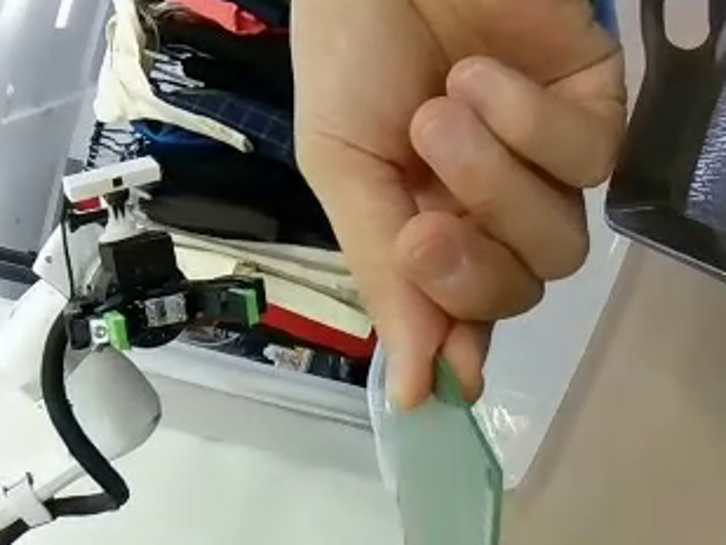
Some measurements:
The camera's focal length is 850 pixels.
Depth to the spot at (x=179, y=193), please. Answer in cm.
That's 180.0 centimeters.
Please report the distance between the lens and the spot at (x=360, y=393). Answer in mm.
Close to 2274 millimeters.
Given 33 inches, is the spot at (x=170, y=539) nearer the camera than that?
nope
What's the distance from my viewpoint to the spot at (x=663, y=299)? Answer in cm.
Close to 50.8 centimeters.
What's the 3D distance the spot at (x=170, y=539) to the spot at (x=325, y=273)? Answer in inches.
28.3 inches or so.
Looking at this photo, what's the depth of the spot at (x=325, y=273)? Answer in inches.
About 74.5 inches from the camera.
